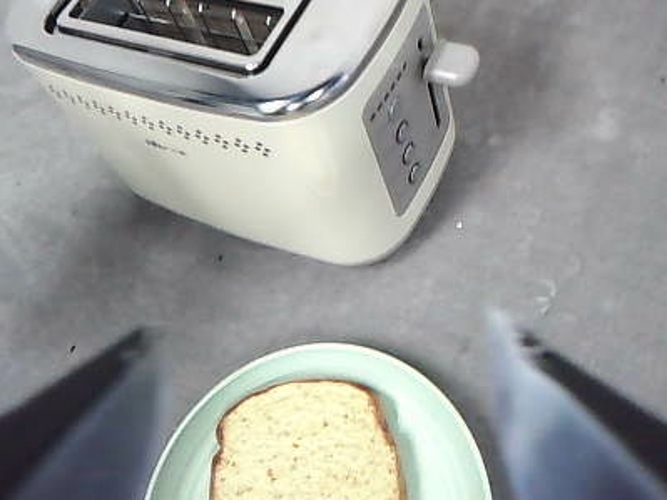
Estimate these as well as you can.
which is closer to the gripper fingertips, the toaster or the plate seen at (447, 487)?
toaster
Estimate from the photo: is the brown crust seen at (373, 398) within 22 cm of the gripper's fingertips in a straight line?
No.
